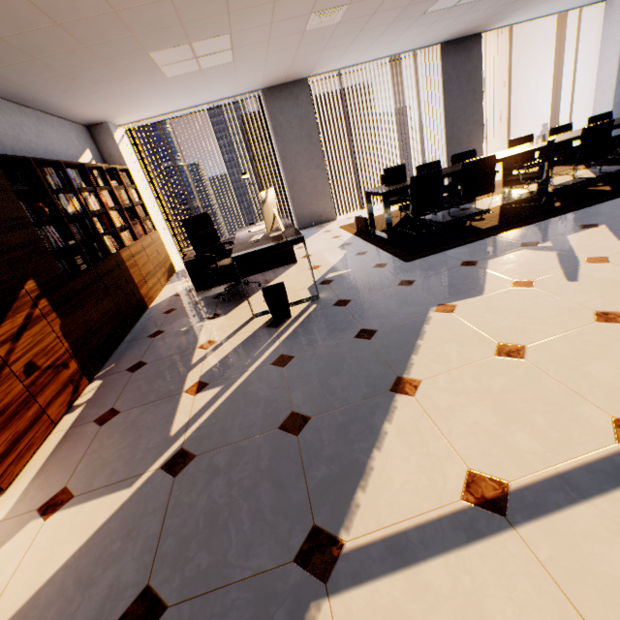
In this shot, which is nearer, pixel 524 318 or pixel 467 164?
pixel 524 318

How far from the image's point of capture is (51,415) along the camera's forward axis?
2570 mm

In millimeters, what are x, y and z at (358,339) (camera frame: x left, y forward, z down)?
(-417, 2641, 252)

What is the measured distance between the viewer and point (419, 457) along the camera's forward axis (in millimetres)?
1546

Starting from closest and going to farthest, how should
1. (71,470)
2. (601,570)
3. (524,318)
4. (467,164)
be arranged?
(601,570) < (71,470) < (524,318) < (467,164)

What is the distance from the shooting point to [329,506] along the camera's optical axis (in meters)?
1.44

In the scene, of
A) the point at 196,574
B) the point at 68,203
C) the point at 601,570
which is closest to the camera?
the point at 601,570

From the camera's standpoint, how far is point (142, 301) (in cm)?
484

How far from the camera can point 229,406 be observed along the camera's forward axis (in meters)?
2.27

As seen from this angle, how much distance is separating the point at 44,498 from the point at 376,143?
226ft

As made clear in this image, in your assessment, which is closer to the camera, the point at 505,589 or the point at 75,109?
the point at 505,589

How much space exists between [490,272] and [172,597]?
3.41m

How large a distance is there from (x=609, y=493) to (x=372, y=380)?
1211mm

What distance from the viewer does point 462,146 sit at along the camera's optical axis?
7.64 m

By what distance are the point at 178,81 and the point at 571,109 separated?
9.75 meters

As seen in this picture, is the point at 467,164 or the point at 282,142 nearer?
the point at 467,164

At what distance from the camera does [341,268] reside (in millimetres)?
4375

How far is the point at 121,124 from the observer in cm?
620

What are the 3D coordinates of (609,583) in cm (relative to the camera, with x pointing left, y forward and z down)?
(-97, 100, 88)

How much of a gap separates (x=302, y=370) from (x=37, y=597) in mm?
1773

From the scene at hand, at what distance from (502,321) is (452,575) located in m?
1.81

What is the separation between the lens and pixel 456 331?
2398mm

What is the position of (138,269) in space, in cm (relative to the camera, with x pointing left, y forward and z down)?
(278, 502, -65)
